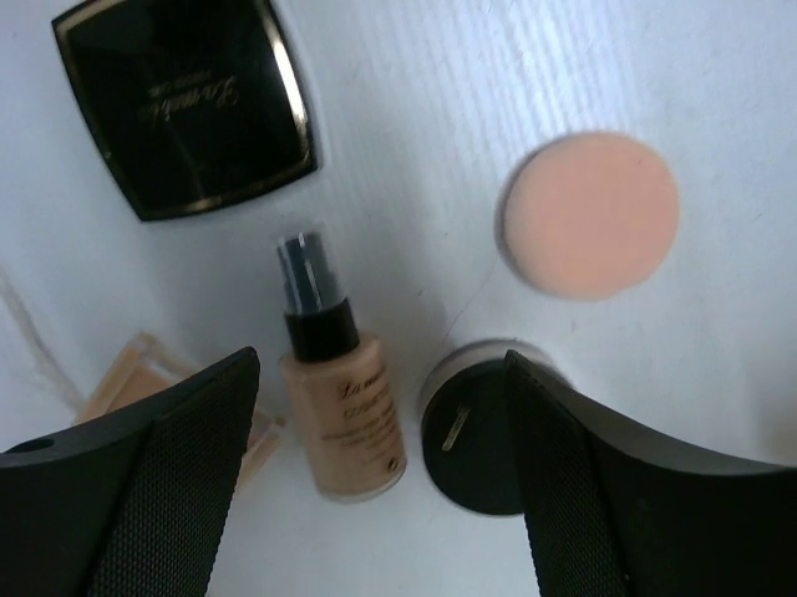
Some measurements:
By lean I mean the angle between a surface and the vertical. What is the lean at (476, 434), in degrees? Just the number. 86
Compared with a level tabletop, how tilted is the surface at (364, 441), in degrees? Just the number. 25
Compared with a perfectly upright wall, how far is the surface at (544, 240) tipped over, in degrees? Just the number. 86
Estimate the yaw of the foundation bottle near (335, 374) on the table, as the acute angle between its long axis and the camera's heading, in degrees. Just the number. 12
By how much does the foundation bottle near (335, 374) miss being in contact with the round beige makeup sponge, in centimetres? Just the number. 5.4
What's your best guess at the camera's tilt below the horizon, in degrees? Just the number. 73
